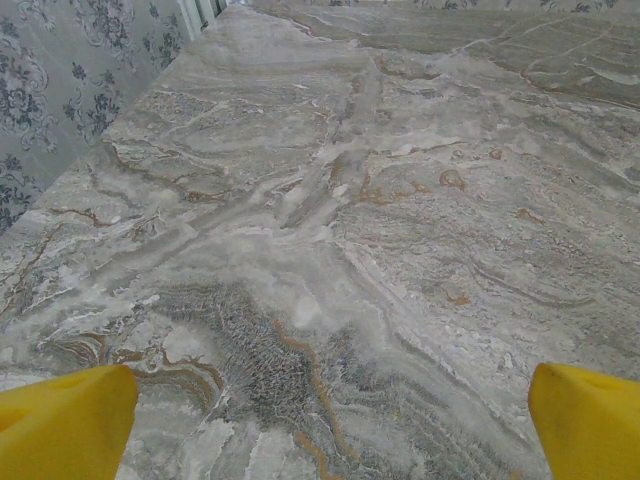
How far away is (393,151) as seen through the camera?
0.763ft

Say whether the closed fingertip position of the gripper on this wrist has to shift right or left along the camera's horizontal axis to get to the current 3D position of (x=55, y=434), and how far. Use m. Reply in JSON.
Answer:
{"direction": "left", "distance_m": 0.049}

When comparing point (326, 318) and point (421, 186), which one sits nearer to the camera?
point (326, 318)

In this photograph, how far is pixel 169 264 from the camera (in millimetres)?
193

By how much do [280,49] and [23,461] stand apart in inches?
12.93

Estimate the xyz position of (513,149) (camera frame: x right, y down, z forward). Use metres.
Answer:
(0.109, -0.053, 0.225)

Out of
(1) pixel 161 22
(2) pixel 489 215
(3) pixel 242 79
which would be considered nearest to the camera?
(2) pixel 489 215

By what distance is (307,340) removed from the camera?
0.162 m

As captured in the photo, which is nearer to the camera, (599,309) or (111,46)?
(599,309)

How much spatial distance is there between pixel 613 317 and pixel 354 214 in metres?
0.120

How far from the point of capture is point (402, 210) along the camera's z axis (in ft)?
0.664

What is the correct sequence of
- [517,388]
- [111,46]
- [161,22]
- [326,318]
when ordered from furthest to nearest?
1. [161,22]
2. [111,46]
3. [326,318]
4. [517,388]

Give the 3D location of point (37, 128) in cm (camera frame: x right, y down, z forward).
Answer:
(-21.2, -8.3, 28.6)

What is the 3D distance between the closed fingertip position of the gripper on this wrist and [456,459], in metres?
0.069

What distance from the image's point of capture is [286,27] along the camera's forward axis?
35.4 cm

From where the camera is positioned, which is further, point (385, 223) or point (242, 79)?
point (242, 79)

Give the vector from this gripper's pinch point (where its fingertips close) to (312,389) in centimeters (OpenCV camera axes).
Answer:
(-0.6, 2.2, 5.6)

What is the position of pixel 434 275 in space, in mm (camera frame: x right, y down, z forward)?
(49, 16, 177)

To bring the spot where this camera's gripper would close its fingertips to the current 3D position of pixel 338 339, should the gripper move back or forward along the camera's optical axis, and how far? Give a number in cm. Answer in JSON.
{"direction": "forward", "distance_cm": 6.8}

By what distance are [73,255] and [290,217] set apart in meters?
0.114

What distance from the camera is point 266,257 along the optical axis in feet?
0.625

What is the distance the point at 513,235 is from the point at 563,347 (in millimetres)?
57

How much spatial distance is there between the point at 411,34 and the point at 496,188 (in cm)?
18.8

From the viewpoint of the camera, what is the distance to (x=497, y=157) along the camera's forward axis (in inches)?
8.73

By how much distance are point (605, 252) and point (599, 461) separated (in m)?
0.135

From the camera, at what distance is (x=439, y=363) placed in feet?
0.496

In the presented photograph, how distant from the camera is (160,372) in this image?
158 mm
